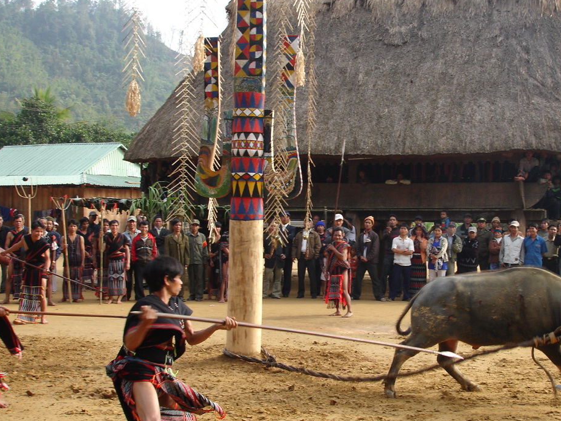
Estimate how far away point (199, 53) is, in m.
5.492
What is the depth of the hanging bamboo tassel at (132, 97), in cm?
525.4
